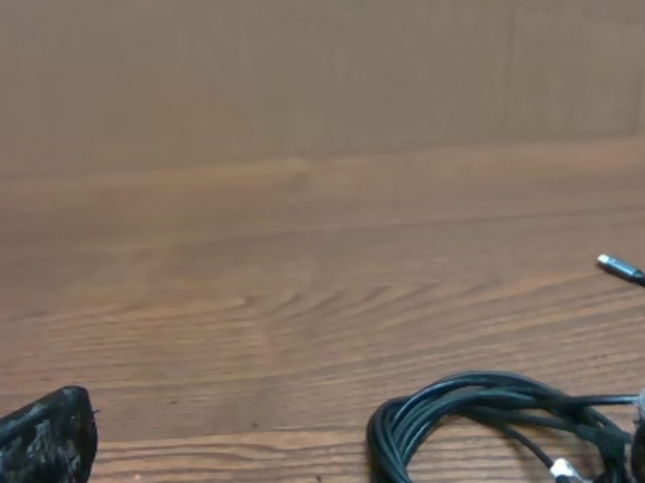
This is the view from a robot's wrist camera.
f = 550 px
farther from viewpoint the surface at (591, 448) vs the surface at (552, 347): The surface at (552, 347)
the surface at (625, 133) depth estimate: 23.0 inches
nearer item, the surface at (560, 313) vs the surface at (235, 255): The surface at (560, 313)
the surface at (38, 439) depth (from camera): 3.3 inches
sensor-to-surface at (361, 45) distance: 21.7 inches
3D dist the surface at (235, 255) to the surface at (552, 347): 10.0 inches
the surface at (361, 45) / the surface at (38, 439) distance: 20.7 inches
